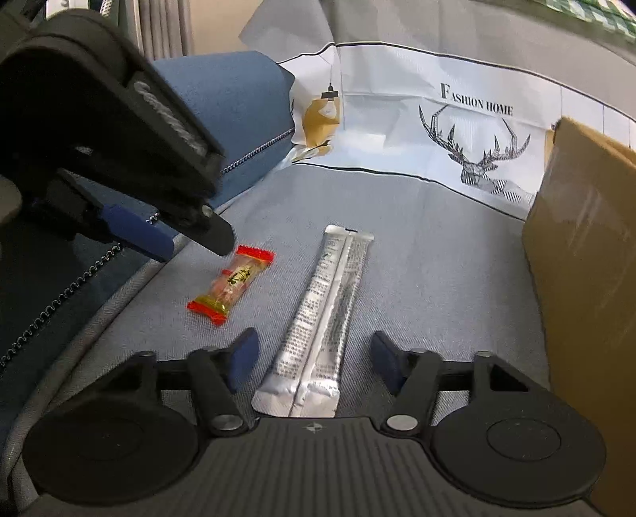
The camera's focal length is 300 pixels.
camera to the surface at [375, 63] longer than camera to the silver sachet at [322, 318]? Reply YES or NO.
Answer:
YES
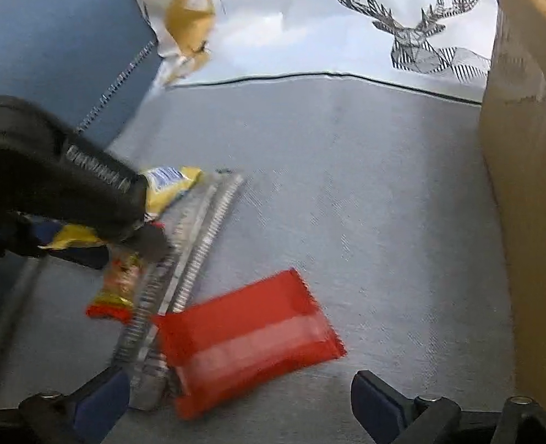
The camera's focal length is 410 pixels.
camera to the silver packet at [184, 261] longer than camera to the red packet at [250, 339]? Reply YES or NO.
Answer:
YES
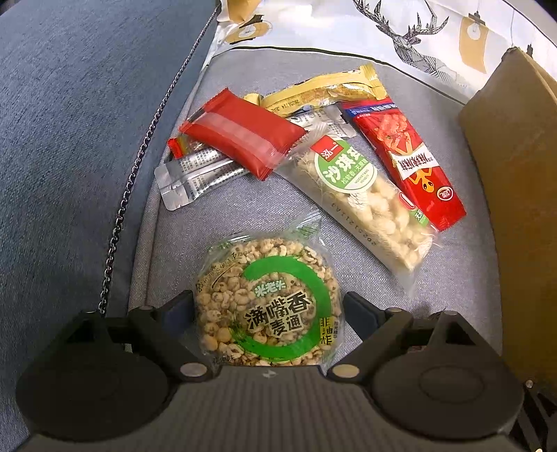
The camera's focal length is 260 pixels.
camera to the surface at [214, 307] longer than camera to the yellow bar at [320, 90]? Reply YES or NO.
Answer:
NO
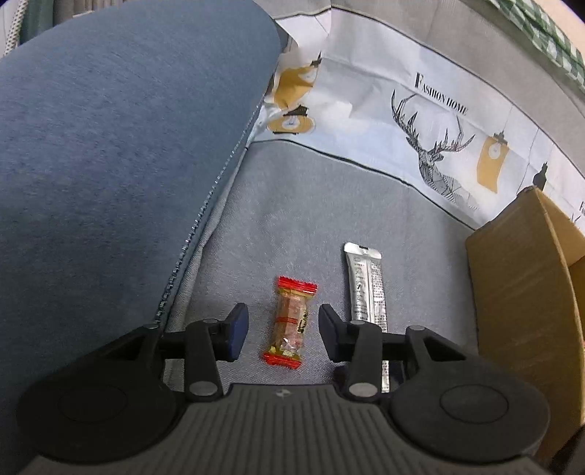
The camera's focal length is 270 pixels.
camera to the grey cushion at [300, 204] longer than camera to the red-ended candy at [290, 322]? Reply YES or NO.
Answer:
YES
